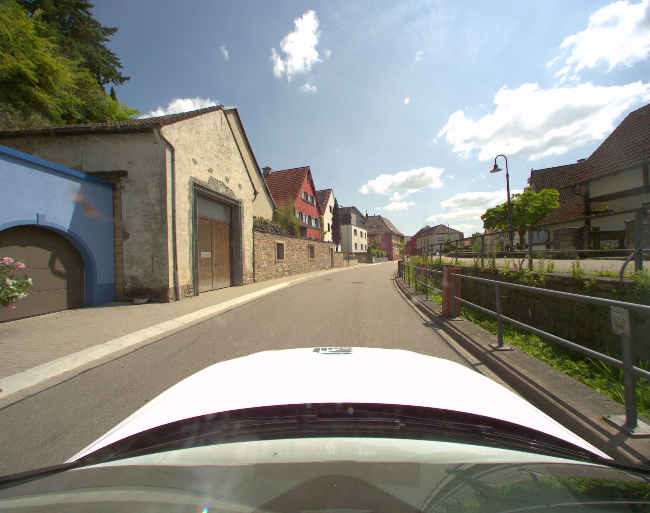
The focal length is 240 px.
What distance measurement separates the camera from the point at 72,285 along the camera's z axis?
688cm

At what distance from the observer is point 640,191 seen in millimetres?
10963

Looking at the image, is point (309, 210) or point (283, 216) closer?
point (283, 216)

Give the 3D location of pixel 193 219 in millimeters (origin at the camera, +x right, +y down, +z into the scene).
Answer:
(-5038, -1307, 9010)

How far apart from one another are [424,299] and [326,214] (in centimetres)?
2702

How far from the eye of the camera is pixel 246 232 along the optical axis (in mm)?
12799

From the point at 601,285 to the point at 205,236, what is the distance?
1135cm

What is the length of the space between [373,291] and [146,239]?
8563 millimetres

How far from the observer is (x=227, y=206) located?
1191 centimetres

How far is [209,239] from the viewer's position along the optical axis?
34.2ft

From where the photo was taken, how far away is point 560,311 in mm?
4214

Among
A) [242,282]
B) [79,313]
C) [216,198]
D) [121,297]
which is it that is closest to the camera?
[79,313]

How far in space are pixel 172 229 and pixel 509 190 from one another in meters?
14.3

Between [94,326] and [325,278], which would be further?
[325,278]

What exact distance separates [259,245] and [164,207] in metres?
6.36

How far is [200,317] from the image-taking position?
6253 mm

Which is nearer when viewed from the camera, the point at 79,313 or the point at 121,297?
the point at 79,313

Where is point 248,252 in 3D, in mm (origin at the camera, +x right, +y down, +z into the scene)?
(-4297, -118, 12963)

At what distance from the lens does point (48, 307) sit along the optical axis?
631cm

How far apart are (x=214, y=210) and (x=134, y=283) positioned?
434 cm

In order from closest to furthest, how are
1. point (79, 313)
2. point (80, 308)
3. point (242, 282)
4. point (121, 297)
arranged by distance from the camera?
1. point (79, 313)
2. point (80, 308)
3. point (121, 297)
4. point (242, 282)

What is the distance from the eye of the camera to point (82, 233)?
22.7 feet

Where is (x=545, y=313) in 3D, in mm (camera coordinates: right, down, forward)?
(3992, 1063, 4495)
